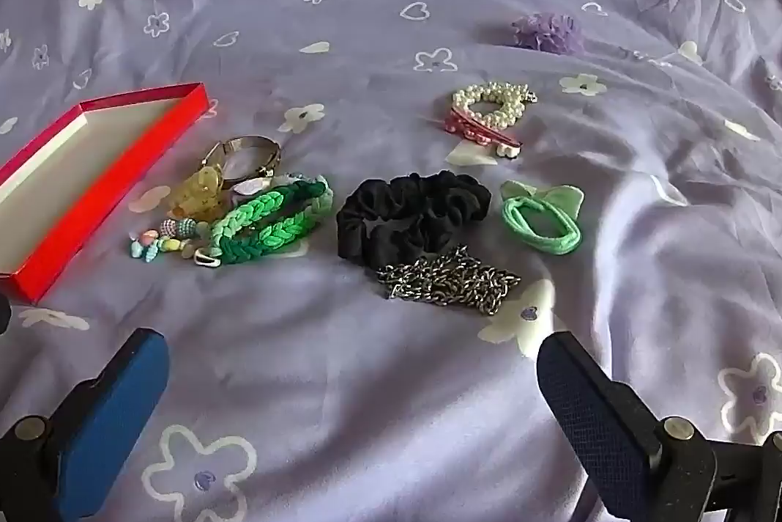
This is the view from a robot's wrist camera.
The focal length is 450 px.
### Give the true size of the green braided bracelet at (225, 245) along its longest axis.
Roughly 9.0 centimeters

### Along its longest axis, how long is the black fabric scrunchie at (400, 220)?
Roughly 7.9 centimeters

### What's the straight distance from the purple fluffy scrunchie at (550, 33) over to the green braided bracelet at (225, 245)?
Roughly 36.9 centimeters

